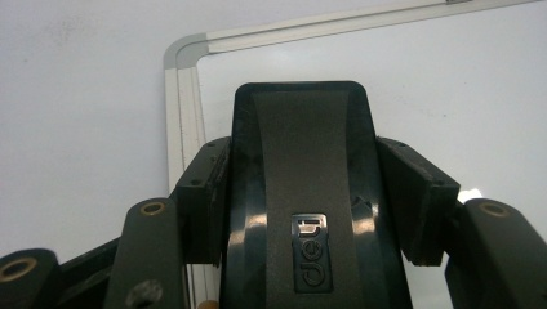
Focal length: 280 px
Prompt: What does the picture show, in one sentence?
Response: A gripper holds a black whiteboard eraser with a deli logo over a framed whiteboard.

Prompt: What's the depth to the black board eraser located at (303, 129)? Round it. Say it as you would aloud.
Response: nine centimetres

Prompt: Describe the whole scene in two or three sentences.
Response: Black gripper fingers hold a dark, rounded rectangular eraser from both sides. Behind it is a whiteboard with a pale frame and a rounded corner, on a plain pale surface.

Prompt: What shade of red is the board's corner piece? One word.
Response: Grey

